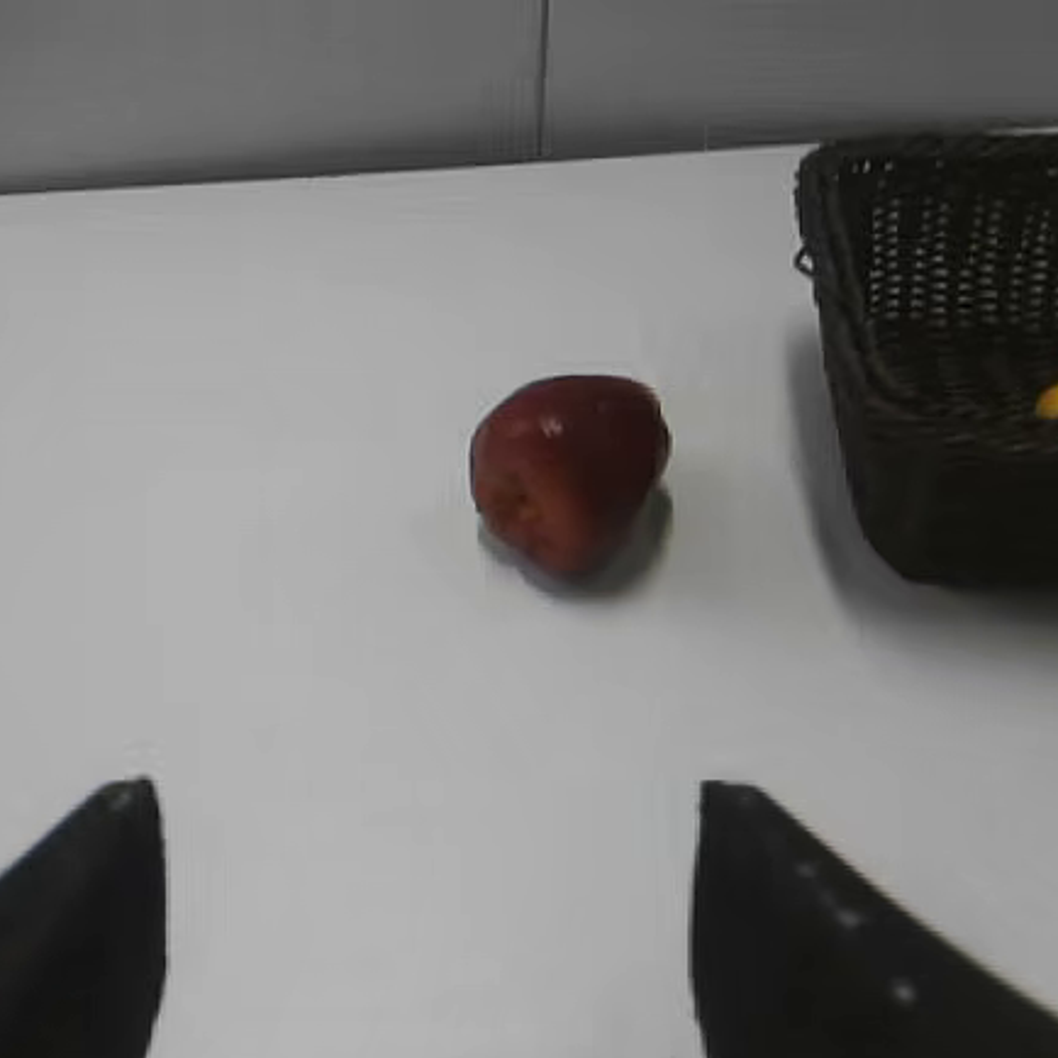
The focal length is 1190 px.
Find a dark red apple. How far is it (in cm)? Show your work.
Pixel: (569, 471)
Edge pixels: (516, 551), (610, 375)
Size in the image = √((610 − 516)² + (551 − 375)²) = 200 px
True size ≈ 7.6 cm
Depth = focal length × true size / size in the image = 1190 × 7.6 / 200 = 45.2 cm
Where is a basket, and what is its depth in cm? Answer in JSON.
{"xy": [983, 488], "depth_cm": 40.5}
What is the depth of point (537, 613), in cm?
46.5
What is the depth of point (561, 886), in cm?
38.4
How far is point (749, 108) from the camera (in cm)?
70.8
